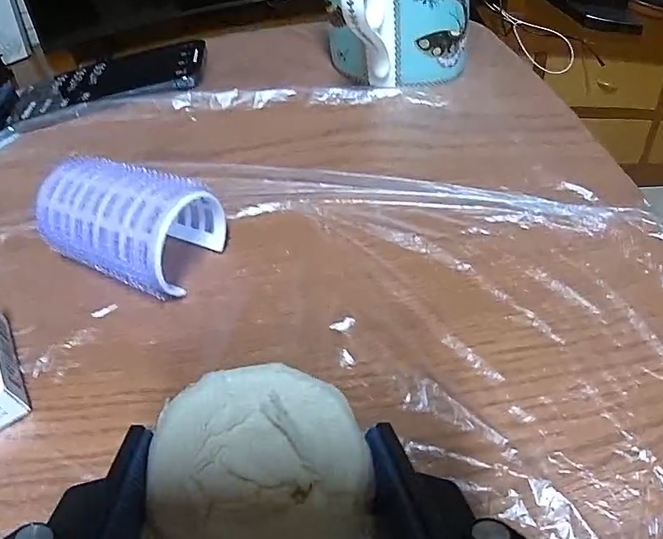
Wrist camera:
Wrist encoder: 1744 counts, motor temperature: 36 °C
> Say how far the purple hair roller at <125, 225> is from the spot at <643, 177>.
That's roughly 68.6 inches.
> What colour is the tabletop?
Brown
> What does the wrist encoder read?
1744 counts
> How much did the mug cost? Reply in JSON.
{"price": null, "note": "can't tell from the photo"}
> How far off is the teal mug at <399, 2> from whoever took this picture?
It's about 9.2 inches away.
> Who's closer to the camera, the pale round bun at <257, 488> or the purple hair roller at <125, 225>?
Pretty sure it's the pale round bun.
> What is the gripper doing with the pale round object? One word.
Holding
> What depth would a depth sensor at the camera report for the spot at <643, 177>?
It's 57.3 inches away.
